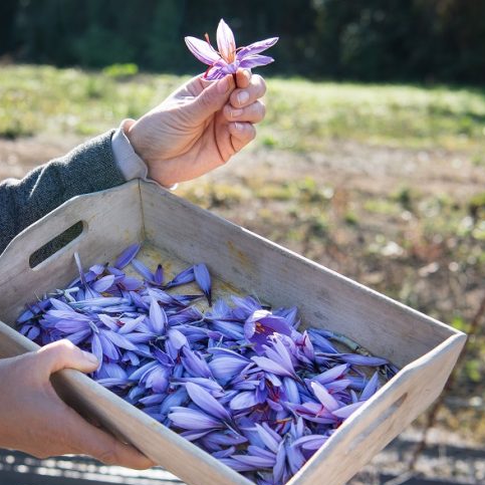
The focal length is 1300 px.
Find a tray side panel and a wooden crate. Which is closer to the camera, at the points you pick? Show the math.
Tray side panel: pixel (143, 433), depth ≈ 103.6 cm
Wooden crate: pixel (246, 277), depth ≈ 125.4 cm
Compare the depths: 103.6 < 125.4
Answer: tray side panel
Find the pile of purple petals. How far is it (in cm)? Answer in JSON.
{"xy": [210, 365], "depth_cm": 113.2}
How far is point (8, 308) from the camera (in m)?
1.215
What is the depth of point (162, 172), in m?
1.298
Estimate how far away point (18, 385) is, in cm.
104.1
